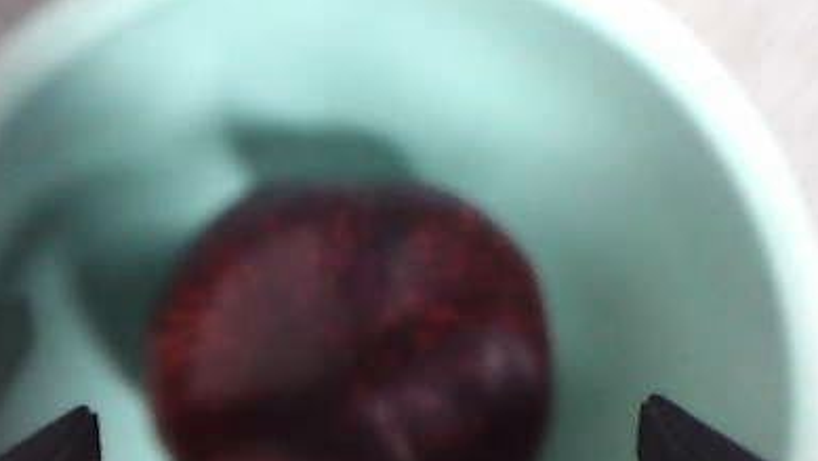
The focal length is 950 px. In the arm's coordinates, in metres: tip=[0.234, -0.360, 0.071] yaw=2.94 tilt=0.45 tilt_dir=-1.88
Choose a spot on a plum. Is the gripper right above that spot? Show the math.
Plum: pixel (350, 377)
Going straight down, the gripper lands at: (380, 428)
Offset right in the image ≈ -0.005 m
Offset up in the image ≈ 0.007 m
Image right, in the arm's axes = (cos(yaw), sin(yaw)) = (cos(2.94), sin(2.94)) = (-0.980, 0.200)
Image up, in the arm's axes = (-sin(yaw), cos(yaw)) = (-0.200, -0.980)
Move = offset right * image right + offset up * image up = -0.005 * (-0.980, 0.200) + 0.007 * (-0.200, -0.980) = (0.003, -0.008) m
Target = tip + move = (0.234, -0.360) + (0.003, -0.008) = (0.237, -0.368) m
Length of the move = sqrt(0.003^2 + (-0.008)^2) = 0.009 m
Lined up (within 0.02 m)? 0.009 < 0.02, so yes
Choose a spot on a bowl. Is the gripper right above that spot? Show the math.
Bowl: pixel (739, 219)
Going straight down, the gripper lands at: (380, 428)
Offset right in the image ≈ 0.050 m
Offset up in the image ≈ 0.027 m
Image right, in the arm's axes = (cos(yaw), sin(yaw)) = (cos(2.94), sin(2.94)) = (-0.980, 0.200)
Image up, in the arm's axes = (-sin(yaw), cos(yaw)) = (-0.200, -0.980)
Move = offset right * image right + offset up * image up = 0.050 * (-0.980, 0.200) + 0.027 * (-0.200, -0.980) = (-0.054, -0.016) m
Target = tip + move = (0.234, -0.360) + (-0.054, -0.016) = (0.180, -0.376) m
Length of the move = sqrt((-0.054)^2 + (-0.016)^2) = 0.056 m
Lined up (within 0.02 m)? 0.056 >= 0.02, so no
